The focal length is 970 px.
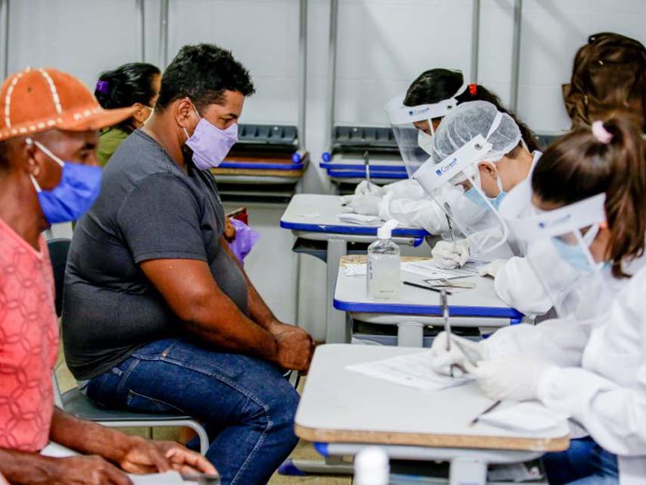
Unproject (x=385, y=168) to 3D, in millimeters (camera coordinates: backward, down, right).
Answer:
(-4317, -327, 279)

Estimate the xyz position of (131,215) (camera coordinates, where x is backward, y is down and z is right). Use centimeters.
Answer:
(-227, -6, -45)

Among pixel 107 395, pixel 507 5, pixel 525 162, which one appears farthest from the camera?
pixel 507 5

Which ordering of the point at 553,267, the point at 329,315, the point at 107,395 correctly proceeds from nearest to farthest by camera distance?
1. the point at 553,267
2. the point at 107,395
3. the point at 329,315

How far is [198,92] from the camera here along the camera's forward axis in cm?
257

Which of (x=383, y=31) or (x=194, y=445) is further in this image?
(x=383, y=31)

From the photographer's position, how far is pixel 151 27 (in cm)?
464

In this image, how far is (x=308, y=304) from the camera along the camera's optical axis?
4.81 meters

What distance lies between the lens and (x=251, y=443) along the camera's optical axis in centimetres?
231

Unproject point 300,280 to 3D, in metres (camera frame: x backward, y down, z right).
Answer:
(-4.75, 0.19, -0.11)

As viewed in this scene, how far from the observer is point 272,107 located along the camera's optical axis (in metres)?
4.69

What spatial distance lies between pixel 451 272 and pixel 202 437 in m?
0.91

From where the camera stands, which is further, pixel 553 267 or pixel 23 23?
pixel 23 23

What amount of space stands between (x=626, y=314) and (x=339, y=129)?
3038 mm

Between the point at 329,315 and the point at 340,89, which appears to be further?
the point at 340,89

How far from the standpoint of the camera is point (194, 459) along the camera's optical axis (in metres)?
1.82

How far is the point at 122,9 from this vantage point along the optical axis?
464 centimetres

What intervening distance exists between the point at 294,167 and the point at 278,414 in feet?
7.08

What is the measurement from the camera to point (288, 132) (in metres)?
4.63

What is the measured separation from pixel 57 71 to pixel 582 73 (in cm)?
324

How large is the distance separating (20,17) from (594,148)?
364 centimetres

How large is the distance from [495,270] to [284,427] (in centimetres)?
79

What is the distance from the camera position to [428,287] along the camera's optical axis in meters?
2.63
